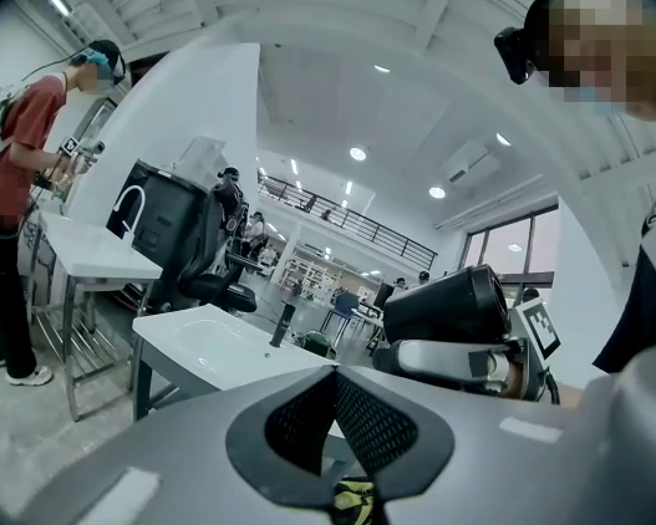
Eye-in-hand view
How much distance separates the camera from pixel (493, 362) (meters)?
0.104 m

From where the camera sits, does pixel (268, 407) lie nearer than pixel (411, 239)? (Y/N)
Y

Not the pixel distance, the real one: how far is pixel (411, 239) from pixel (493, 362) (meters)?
7.159 m

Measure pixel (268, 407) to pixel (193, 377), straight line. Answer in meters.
0.463 m

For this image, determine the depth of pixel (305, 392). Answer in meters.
0.075 m

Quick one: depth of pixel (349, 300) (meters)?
3.165 m

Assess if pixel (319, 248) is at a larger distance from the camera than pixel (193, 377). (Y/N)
Y

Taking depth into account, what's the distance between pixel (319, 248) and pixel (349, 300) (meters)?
3.671 m

